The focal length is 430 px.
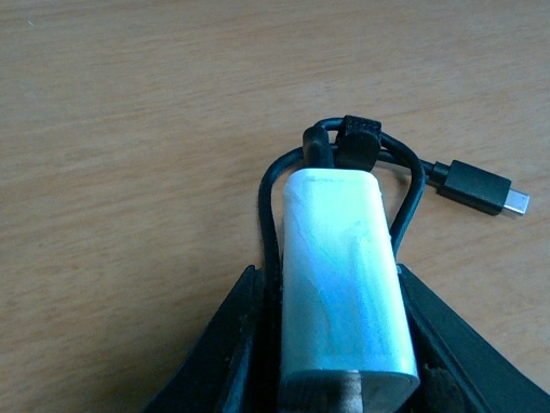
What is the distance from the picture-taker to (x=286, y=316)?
0.254 feet

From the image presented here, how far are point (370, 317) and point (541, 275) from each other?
0.092m

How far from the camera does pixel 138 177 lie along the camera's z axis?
0.154 metres

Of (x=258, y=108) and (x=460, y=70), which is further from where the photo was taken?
(x=460, y=70)

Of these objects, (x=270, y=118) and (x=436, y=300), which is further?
(x=270, y=118)

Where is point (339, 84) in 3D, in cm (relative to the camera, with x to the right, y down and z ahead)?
(3.0, -5.7, 20.1)

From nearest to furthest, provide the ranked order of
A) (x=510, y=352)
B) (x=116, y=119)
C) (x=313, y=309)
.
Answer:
(x=313, y=309) → (x=510, y=352) → (x=116, y=119)

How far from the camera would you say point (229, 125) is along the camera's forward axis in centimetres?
17.7

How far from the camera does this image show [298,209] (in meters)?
0.094

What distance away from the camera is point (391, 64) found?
8.50 inches

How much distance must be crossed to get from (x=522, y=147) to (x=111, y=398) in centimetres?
17.6

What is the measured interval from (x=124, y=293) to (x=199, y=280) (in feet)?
0.070

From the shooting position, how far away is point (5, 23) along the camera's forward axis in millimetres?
224

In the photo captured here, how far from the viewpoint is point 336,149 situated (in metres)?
0.142

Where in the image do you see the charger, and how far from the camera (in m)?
[335,249], 0.085 m

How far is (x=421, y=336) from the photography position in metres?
0.076

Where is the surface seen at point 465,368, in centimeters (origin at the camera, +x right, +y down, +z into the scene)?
(2.9, 2.5, 6.5)

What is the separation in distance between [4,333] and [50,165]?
0.064 meters
